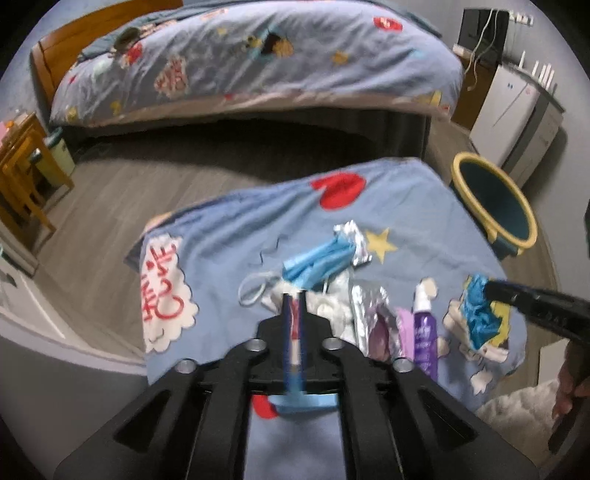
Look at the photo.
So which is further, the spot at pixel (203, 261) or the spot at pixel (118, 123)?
The spot at pixel (118, 123)
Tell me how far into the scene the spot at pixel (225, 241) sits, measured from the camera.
Around 273 millimetres
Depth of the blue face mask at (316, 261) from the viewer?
Around 235 millimetres
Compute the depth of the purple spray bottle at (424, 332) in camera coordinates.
Around 201 millimetres
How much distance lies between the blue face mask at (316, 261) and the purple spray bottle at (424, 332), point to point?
Around 142 millimetres
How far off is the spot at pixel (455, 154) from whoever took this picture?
Around 863 millimetres
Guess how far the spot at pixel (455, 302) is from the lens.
Around 242 millimetres
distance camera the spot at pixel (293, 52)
Around 422 millimetres
